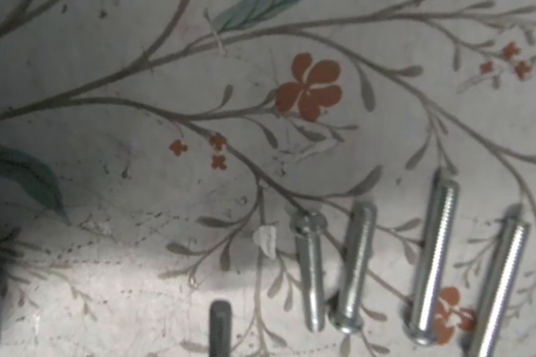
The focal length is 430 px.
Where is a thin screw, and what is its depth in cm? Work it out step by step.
Location: (442, 207)
Edge pixels: (418, 344), (444, 171)
Size in pixels = sqrt((444 - 418)^2 + (344 - 171)^2) = 175 px
Actual size ≈ 4.6 cm
Depth = focal length * actual size / size in pixels = 430 * 4.6 / 175 = 11.3 cm
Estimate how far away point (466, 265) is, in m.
0.121
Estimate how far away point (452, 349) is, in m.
0.129
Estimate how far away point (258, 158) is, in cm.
10.9
